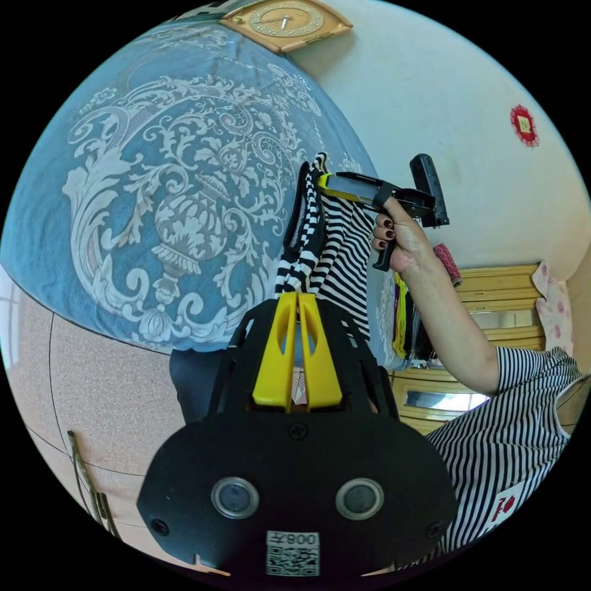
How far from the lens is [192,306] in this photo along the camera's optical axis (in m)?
0.212

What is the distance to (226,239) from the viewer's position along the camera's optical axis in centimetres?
25.8

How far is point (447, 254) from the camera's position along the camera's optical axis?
1.681 meters

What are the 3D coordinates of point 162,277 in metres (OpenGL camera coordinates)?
(-0.172, 0.030, -0.182)

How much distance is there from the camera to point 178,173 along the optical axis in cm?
18.6

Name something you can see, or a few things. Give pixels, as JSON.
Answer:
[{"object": "wooden dresser", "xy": [498, 308]}, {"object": "blue bedspread", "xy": [153, 202]}]

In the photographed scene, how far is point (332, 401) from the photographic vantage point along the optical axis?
0.204 feet

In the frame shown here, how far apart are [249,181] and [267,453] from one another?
394 millimetres

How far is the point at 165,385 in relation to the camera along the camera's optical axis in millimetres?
812

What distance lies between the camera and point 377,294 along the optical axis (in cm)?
95.5

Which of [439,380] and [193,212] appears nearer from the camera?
[193,212]

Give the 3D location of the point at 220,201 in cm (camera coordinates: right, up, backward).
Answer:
(-13.0, 16.7, -24.8)

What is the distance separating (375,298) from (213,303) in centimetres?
88.3

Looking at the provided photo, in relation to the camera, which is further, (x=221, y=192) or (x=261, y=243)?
(x=261, y=243)

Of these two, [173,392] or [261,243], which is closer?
[261,243]

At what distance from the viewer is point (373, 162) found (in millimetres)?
1170

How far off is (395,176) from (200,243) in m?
1.844

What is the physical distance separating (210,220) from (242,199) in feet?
0.284
